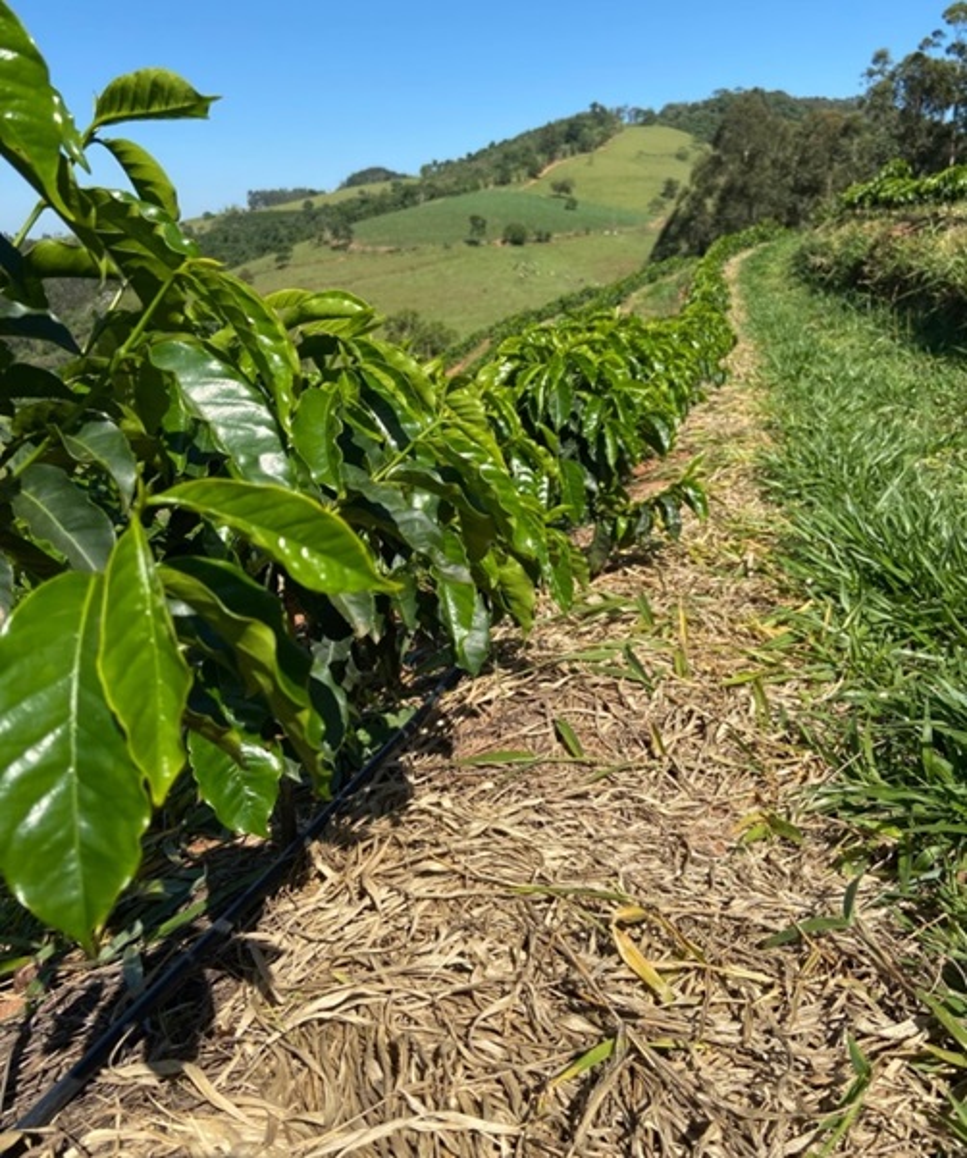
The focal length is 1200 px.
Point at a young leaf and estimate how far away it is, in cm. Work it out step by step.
Location: (143, 661)
Edges: (131, 521), (162, 800)
Size in the image = sqrt((162 - 131)^2 + (800 - 521)^2) = 281 px
Physical size: about 12.0 cm
Depth = focal length * physical size / size in the image = 1200 * 12.0 / 281 = 51.2 cm
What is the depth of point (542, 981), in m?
0.53
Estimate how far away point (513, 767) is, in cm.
54.2
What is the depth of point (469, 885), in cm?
53.4
